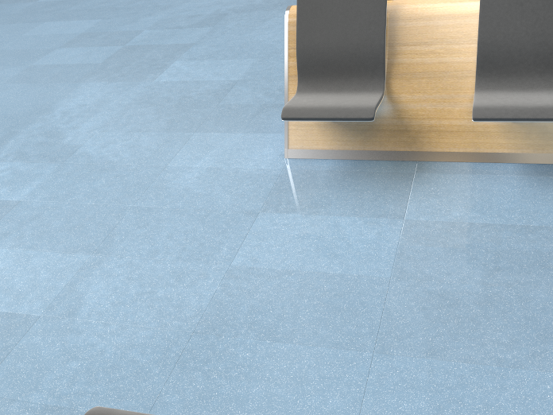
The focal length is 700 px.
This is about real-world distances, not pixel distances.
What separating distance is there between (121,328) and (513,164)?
226 cm

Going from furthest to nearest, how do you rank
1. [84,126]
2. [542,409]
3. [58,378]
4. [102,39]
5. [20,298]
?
[102,39], [84,126], [20,298], [58,378], [542,409]

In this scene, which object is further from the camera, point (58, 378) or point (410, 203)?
point (410, 203)

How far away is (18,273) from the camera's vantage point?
3.39 meters

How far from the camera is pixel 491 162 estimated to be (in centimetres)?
390

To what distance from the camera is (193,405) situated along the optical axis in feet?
8.24

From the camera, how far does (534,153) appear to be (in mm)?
3838

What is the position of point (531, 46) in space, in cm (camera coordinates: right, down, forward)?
(128, -81, 369)

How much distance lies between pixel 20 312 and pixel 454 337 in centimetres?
188

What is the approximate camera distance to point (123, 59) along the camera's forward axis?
20.8 ft

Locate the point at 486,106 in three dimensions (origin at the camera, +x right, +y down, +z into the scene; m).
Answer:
(1.02, -0.49, 3.54)

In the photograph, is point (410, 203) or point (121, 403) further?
point (410, 203)

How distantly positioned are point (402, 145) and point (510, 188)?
652 millimetres

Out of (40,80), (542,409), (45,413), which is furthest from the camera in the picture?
(40,80)

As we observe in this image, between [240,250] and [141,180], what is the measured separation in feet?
3.50

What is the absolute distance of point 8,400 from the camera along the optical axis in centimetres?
262

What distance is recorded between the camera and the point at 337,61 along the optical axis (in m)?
3.98

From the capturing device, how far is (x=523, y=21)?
3.68 m

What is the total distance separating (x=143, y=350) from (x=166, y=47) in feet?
14.0

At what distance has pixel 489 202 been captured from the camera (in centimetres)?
354

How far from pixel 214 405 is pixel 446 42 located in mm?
2375

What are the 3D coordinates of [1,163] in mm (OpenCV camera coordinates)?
(-1830, -295, 4602)

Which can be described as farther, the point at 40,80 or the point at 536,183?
the point at 40,80
